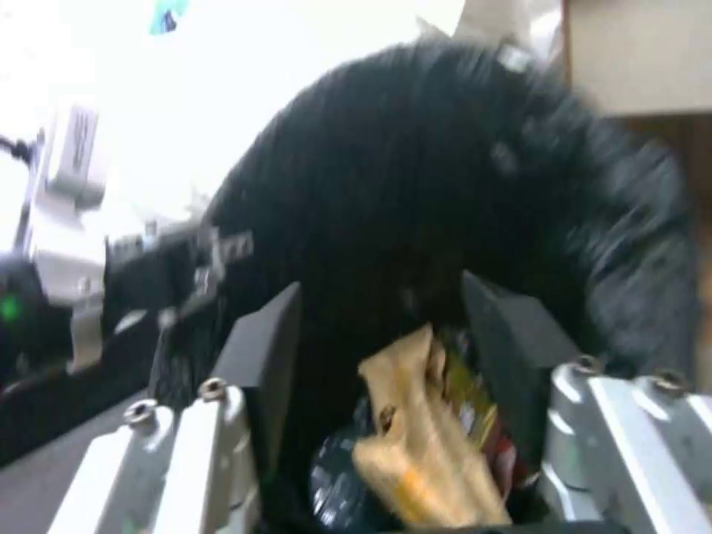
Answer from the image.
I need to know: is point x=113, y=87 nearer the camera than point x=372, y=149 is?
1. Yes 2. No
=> 2
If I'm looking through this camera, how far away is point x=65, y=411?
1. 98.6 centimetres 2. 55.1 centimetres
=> 2
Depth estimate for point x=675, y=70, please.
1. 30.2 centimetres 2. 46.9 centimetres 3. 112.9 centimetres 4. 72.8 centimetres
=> 2
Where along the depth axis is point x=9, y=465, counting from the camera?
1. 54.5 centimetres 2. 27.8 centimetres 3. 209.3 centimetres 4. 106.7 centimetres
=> 1
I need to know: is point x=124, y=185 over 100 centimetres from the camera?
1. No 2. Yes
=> 1
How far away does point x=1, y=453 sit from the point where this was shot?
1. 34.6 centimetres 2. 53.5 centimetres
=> 2
